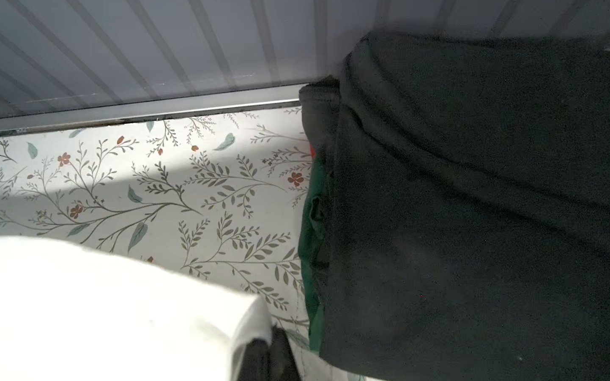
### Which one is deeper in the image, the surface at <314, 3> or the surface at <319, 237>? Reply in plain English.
It would be the surface at <314, 3>.

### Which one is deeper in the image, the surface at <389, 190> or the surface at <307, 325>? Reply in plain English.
It would be the surface at <307, 325>.

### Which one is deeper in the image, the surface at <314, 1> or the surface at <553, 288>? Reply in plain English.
It would be the surface at <314, 1>.

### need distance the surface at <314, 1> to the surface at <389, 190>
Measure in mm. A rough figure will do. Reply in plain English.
177 millimeters

